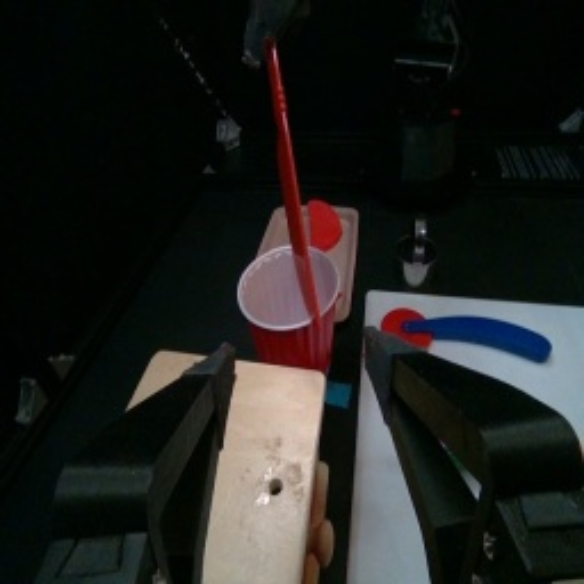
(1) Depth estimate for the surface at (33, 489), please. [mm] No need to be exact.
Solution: 370 mm
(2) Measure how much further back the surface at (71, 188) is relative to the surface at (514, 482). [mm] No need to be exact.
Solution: 383 mm
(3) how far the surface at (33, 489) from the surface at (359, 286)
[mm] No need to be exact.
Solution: 434 mm
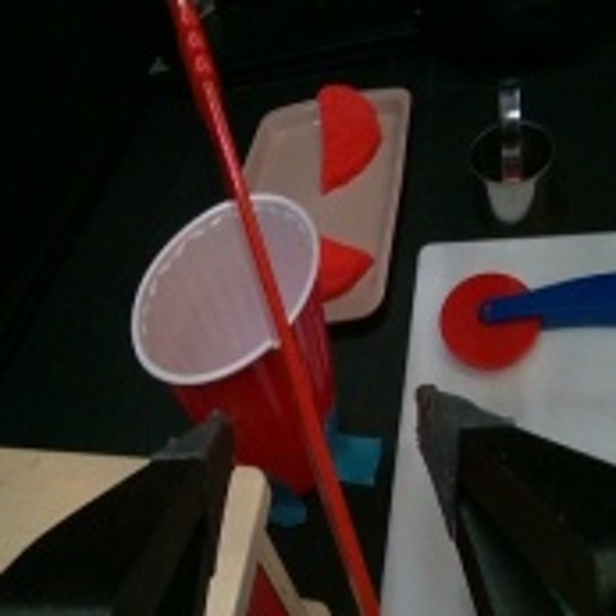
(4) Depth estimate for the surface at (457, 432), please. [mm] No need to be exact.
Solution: 118 mm
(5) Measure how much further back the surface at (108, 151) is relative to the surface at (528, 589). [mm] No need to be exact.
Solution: 507 mm
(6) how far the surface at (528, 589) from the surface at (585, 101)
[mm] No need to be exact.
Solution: 447 mm
